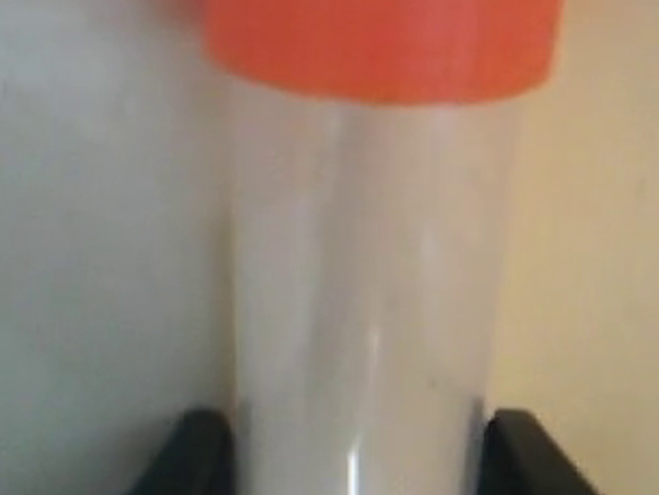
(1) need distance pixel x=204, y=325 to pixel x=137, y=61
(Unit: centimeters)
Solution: 3.1 cm.
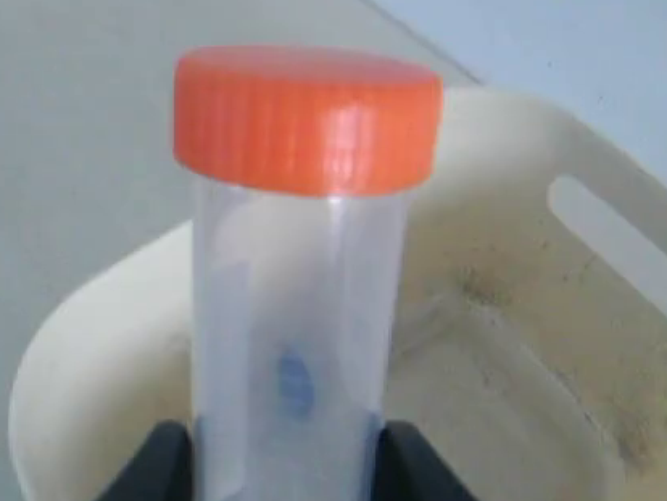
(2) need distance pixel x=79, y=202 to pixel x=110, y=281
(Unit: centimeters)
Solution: 20.7 cm.
